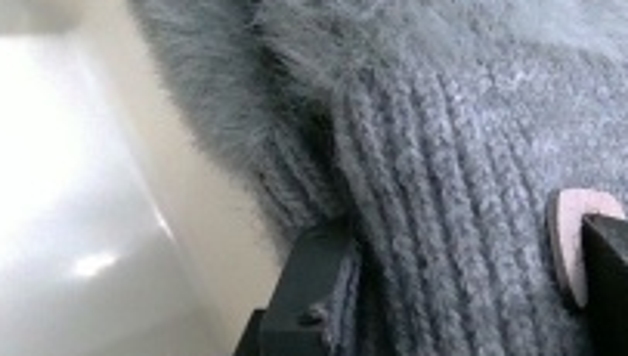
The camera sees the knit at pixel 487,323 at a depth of 0.085 meters.
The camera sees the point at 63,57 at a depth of 0.292 meters.
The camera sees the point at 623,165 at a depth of 0.102 meters.
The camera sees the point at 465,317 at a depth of 0.085 meters.
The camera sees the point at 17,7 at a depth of 0.294 meters.
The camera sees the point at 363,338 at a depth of 0.090 meters.
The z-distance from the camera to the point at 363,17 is 0.098 meters.
